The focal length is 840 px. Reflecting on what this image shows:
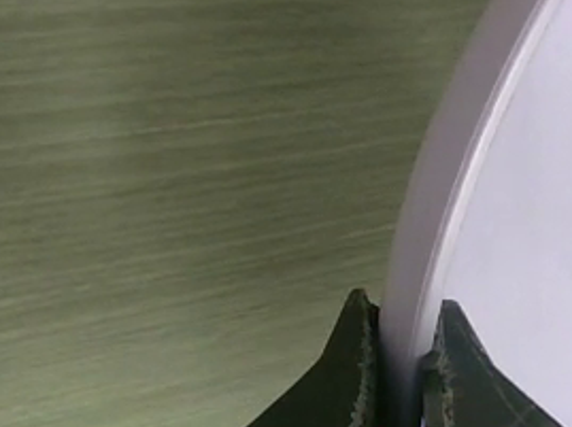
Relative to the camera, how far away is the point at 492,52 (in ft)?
0.37

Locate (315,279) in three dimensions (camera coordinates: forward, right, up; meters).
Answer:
(0.334, 0.012, -0.026)

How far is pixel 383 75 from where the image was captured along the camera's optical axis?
0.34 meters

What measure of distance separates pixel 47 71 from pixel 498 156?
7.96 inches

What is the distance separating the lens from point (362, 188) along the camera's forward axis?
34.1 centimetres

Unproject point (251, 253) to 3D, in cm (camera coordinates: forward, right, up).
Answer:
(32.7, -1.2, -1.5)

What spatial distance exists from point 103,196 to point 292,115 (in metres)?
0.08

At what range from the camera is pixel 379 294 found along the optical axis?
342mm

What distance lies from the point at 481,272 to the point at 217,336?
0.18 meters

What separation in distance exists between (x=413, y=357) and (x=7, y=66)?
0.23 metres

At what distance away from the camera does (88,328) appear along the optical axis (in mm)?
309

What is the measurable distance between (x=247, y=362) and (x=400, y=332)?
212 millimetres

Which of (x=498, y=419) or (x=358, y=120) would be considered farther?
(x=358, y=120)

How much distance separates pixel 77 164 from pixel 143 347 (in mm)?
69

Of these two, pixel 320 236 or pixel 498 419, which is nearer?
pixel 498 419

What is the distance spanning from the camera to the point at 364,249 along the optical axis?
0.34 metres

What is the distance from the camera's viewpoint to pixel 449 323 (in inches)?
4.74

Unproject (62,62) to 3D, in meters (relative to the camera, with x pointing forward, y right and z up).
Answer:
(0.308, -0.077, 0.053)

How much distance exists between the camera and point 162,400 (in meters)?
0.32

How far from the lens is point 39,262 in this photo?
0.30 m
